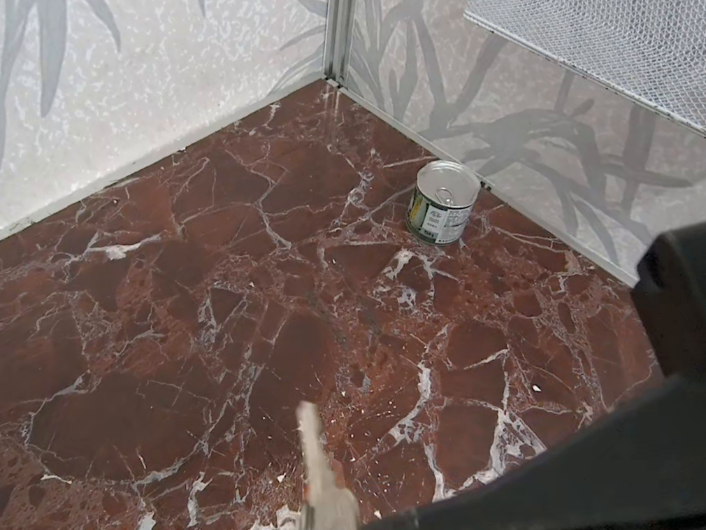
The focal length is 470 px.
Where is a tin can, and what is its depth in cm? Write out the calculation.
Position in the image: (448, 182)
Opposite edges: (414, 193), (471, 212)
Size in pixels = sqrt((471 - 414)^2 + (212 - 193)^2) = 60 px
True size ≈ 6.8 cm
Depth = focal length * true size / size in pixels = 470 * 6.8 / 60 = 53.3 cm
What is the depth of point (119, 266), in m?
0.55
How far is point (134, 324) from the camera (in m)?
0.50
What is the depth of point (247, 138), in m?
0.69
